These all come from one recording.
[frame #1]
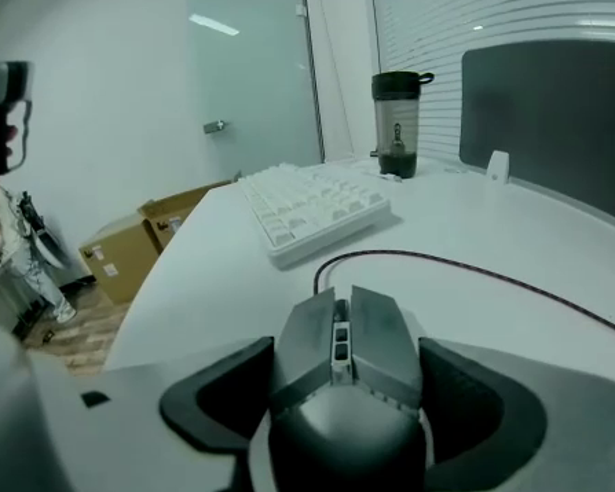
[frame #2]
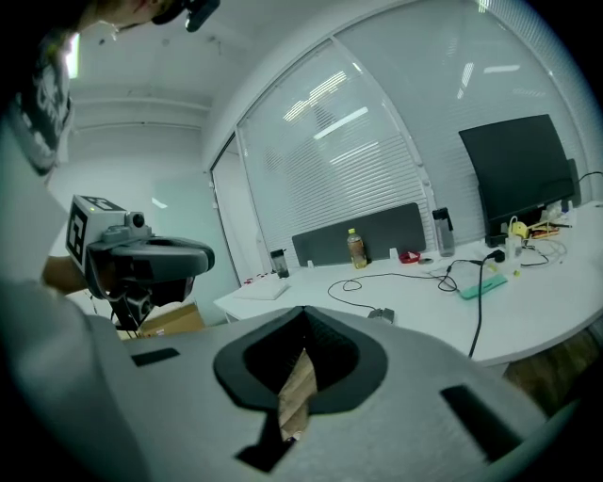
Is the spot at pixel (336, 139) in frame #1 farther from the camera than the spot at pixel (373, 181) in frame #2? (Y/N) Y
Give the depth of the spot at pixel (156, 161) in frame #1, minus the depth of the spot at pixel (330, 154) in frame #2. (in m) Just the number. 0.78
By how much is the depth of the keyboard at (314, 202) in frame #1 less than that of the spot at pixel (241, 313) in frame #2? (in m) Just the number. 0.34
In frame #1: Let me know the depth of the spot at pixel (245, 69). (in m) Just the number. 1.28
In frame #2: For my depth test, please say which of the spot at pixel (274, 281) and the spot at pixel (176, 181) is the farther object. spot at pixel (176, 181)
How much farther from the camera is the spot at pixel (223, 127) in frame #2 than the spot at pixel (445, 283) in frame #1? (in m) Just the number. 1.33
